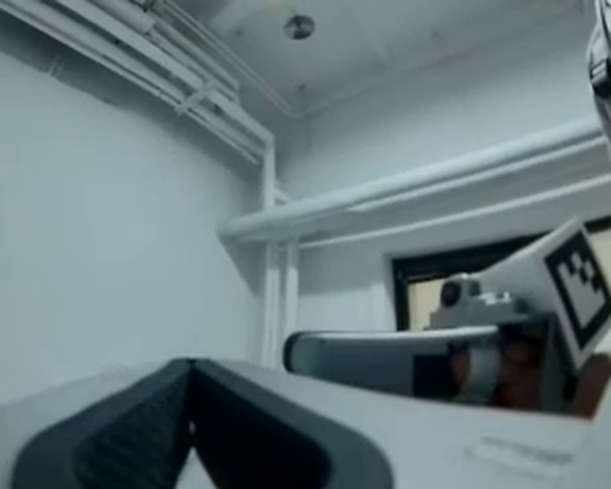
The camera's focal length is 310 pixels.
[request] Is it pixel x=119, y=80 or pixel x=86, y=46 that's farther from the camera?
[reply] pixel x=119, y=80
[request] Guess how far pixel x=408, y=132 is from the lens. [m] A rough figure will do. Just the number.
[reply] 2.5
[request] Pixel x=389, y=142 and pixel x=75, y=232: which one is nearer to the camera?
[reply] pixel x=75, y=232
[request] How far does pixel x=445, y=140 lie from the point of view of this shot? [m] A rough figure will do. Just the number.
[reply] 2.3
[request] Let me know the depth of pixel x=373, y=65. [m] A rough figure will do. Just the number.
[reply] 2.8
